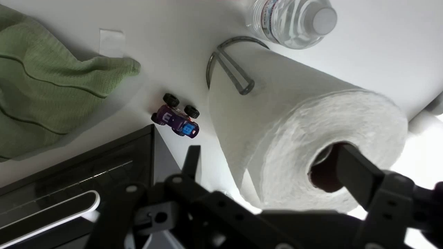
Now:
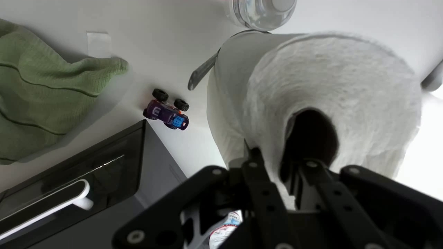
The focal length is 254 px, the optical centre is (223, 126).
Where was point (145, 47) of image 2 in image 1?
[159, 49]
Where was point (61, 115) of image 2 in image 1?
[65, 114]
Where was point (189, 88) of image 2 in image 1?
[201, 96]
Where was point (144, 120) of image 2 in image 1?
[152, 125]
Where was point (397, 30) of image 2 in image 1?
[410, 54]
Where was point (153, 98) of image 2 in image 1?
[163, 103]
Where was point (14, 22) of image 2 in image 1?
[22, 13]
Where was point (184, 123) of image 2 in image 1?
[194, 132]
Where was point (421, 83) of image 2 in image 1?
[427, 106]
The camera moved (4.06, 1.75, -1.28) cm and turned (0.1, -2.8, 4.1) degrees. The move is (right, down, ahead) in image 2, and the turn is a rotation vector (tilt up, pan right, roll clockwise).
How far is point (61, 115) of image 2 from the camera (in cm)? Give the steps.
Match in image 1: (65, 114)
Lens distortion: small
Corrected for the turn = (65, 114) rotated by (-0.1, 2.8, -4.1) degrees = (81, 125)
Parallax in x = 81 - 61 = 20 px
Pixels from centre = 81 - 223 = -142 px
Depth = (focal length × move right - pixels from centre × move ahead) / parallax = (254 × 4.06 - (-142) × (-1.28)) / 20 = (1031.24 - 181.76) / 20 = 849.48 / 20 = 42.5 cm
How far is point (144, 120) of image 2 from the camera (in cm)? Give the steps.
Match in image 1: (152, 125)
Lens distortion: small
Corrected for the turn = (152, 125) rotated by (-0.1, 2.8, -4.1) degrees = (165, 130)
Parallax in x = 165 - 144 = 21 px
Pixels from centre = 165 - 223 = -58 px
Depth = (focal length × move right - pixels from centre × move ahead) / parallax = (254 × 4.06 - (-58) × (-1.28)) / 21 = (1031.24 - 74.24) / 21 = 957 / 21 = 45.6 cm
